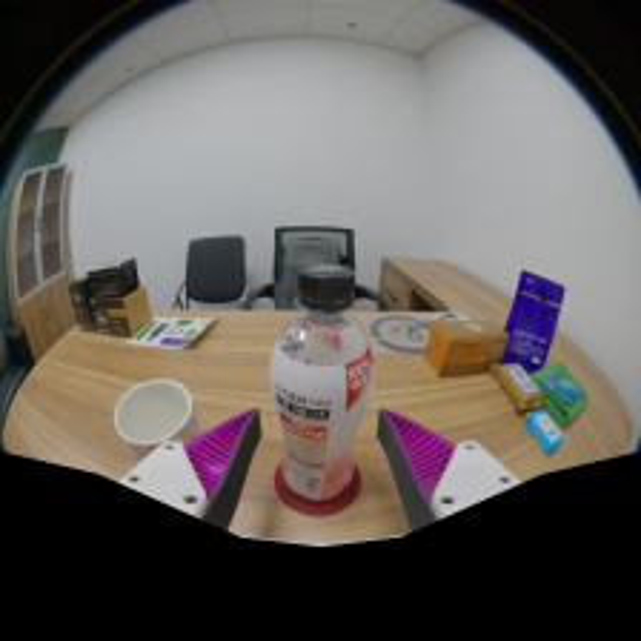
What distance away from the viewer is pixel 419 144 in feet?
4.403

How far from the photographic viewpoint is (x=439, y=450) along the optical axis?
0.097m

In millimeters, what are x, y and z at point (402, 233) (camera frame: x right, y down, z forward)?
(567, -605, 1617)

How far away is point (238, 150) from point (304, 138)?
0.434 m

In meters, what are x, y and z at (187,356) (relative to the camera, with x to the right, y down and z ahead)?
(-0.248, 0.068, 0.414)

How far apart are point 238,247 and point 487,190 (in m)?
1.392

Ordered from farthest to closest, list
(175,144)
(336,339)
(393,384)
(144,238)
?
1. (144,238)
2. (175,144)
3. (393,384)
4. (336,339)

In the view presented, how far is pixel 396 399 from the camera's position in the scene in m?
0.342

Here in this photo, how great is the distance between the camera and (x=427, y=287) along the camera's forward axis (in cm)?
85.5

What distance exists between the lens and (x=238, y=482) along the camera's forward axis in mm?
96

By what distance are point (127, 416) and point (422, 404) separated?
37.5cm

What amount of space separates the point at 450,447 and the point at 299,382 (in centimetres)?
8.4

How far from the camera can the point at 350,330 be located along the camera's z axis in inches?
5.32

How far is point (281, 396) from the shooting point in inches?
5.30

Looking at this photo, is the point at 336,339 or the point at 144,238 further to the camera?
the point at 144,238

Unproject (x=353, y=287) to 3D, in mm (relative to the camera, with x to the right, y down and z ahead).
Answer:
(17, -17, 129)

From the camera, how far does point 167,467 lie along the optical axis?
7.2 centimetres

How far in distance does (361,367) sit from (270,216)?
1.578 m

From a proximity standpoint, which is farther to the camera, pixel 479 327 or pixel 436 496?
pixel 479 327

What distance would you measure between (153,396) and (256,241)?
4.912ft

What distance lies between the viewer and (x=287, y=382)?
13.0cm

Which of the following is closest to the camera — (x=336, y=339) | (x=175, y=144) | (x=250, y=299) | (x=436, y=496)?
(x=436, y=496)

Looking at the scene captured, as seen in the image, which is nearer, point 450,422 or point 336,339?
point 336,339
